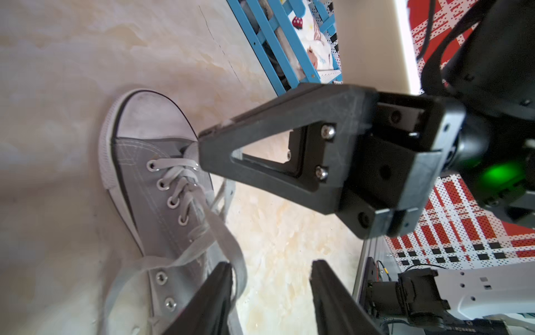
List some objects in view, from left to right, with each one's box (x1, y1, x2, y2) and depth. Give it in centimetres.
1. gray canvas sneaker: [99, 89, 247, 334]; 15.0 cm
2. blue wooden crate: [227, 0, 342, 95]; 41.2 cm

